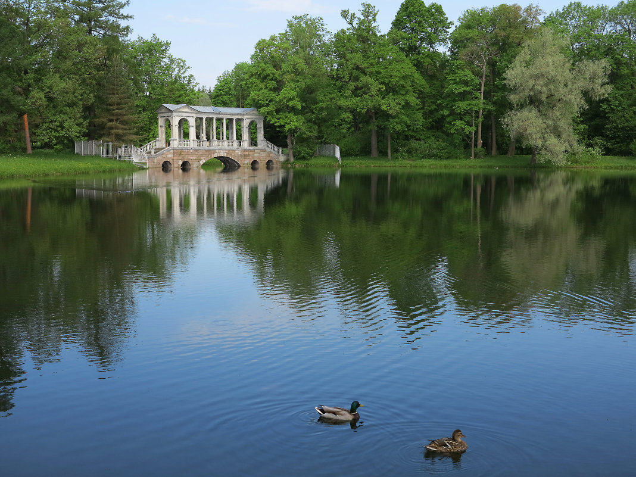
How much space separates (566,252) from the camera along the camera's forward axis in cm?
2238

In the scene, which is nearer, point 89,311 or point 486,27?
point 89,311

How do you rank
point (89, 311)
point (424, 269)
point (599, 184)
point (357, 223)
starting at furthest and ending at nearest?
point (599, 184) → point (357, 223) → point (424, 269) → point (89, 311)

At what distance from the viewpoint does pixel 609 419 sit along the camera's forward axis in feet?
31.2

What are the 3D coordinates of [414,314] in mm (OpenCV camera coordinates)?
(2220, 1735, 14828)

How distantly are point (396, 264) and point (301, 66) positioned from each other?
61.8 m

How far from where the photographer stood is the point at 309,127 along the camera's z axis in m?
79.9

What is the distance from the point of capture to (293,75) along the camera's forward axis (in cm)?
7794

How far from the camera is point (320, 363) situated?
37.7 feet

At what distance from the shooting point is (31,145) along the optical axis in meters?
67.6

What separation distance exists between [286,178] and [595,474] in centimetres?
5305

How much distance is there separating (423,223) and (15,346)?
20305 mm

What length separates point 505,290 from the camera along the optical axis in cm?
1695

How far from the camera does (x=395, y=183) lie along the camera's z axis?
5278cm

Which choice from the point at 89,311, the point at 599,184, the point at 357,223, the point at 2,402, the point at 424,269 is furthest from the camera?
the point at 599,184

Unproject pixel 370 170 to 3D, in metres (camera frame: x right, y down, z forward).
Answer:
(5.90, -7.75, 73.12)

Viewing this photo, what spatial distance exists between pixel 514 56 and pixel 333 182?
1304 inches

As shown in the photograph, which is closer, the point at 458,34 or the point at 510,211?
the point at 510,211

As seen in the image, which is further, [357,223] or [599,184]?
[599,184]

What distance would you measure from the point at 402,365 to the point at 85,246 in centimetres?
1510

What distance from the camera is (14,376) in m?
11.0

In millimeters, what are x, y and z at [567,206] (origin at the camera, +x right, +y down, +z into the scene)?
(13769, -1772, 35625)

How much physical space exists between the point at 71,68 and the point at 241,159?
22471 mm
